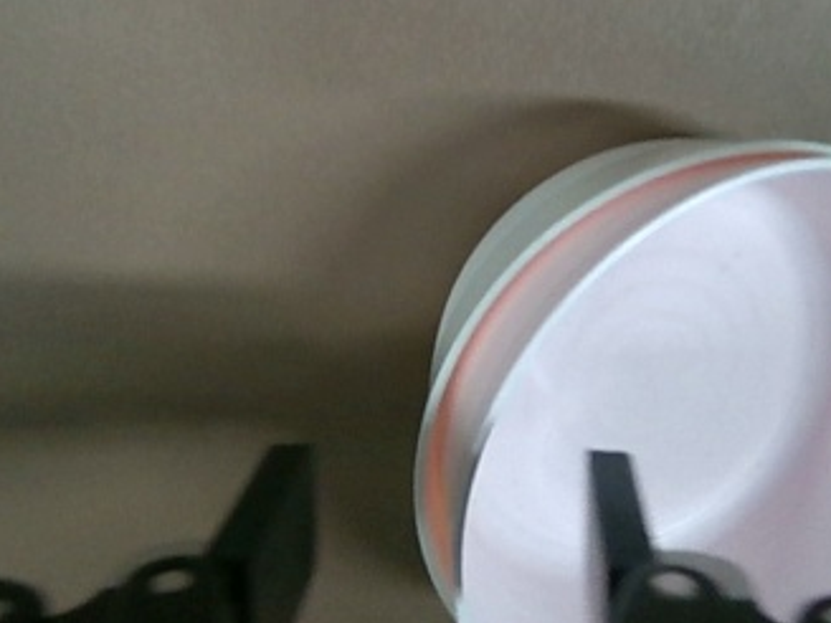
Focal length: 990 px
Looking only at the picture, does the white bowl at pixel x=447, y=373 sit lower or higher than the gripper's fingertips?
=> higher
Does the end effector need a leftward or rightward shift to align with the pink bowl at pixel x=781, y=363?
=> right
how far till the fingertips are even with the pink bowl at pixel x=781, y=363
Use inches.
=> 1.9 inches
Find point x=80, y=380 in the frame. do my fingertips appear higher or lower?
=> lower
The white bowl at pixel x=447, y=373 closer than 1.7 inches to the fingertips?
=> yes
